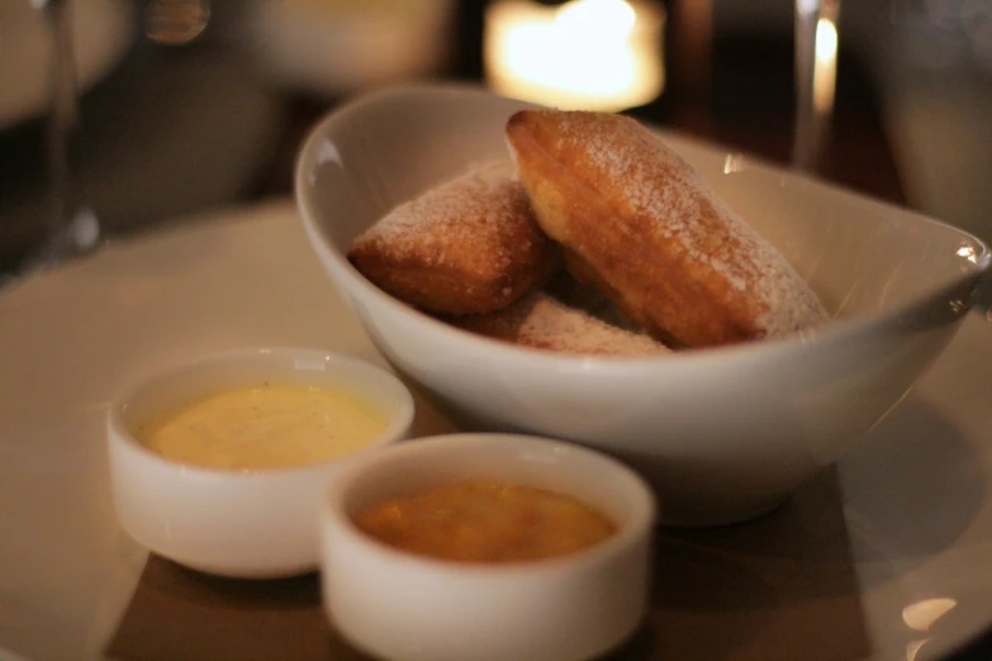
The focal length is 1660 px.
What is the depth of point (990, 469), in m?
0.410
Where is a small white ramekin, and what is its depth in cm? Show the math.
Location: (236, 498)
Edges: (124, 528), (398, 381)
Size in the image = sqrt((398 - 124)**2 + (528 - 381)**2) = 311 px
True size ~ 6.8 cm
Distance = focal length * true size / size in the image = 1660 * 6.8 / 311 = 36.3 cm
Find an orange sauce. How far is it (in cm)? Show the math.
Location: (488, 523)
Edges: (356, 521), (615, 526)
Size in the image = sqrt((615 - 356)**2 + (526 - 521)**2) = 259 px
True size ~ 5.4 cm
Distance = focal length * true size / size in the image = 1660 * 5.4 / 259 = 34.6 cm
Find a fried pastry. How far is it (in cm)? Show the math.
Location: (654, 232)
Edges: (509, 120), (788, 333)
Size in the image = sqrt((788 - 509)**2 + (333 - 120)**2) = 351 px
True size ~ 8.3 cm
Distance = focal length * true size / size in the image = 1660 * 8.3 / 351 = 39.3 cm
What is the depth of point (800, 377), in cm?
34.4
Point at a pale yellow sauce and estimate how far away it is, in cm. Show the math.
Location: (265, 427)
Edges: (136, 434), (384, 419)
Size in the image = sqrt((384 - 136)**2 + (434 - 419)**2) = 248 px
True size ~ 5.9 cm
Distance = focal length * true size / size in the image = 1660 * 5.9 / 248 = 39.5 cm
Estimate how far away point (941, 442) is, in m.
0.427
